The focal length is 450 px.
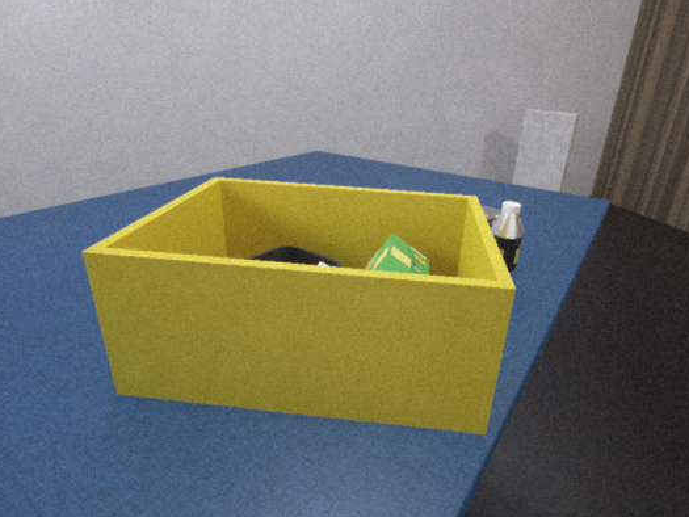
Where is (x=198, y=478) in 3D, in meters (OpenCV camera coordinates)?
(-0.130, 0.196, 0.403)

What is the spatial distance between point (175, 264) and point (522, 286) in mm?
577

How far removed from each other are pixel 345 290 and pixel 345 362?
81mm

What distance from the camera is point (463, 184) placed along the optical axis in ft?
4.627

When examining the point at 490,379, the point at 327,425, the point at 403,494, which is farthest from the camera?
the point at 327,425

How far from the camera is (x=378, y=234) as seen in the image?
68.7cm

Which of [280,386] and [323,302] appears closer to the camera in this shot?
[323,302]

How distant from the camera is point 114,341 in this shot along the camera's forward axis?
0.473 meters

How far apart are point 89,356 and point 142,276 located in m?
0.205

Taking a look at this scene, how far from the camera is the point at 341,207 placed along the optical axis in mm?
679

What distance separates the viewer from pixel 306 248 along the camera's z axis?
2.347 feet

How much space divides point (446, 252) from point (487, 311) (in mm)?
294

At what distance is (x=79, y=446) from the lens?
0.435m

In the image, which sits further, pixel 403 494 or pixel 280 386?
pixel 280 386

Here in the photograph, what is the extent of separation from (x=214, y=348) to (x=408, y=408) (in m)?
0.207

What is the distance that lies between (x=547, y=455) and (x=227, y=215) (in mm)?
1210

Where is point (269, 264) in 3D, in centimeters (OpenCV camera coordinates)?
(-6.9, 0.6, 41.7)

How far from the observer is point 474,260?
53.8 centimetres

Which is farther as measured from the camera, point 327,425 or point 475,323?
point 327,425

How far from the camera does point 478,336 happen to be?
40.6 cm

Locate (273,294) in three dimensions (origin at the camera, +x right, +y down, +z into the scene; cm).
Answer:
(-6.6, 3.4, 42.1)

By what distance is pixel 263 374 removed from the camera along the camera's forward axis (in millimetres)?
461

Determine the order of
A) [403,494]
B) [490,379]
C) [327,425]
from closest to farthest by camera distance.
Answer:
[403,494] → [490,379] → [327,425]
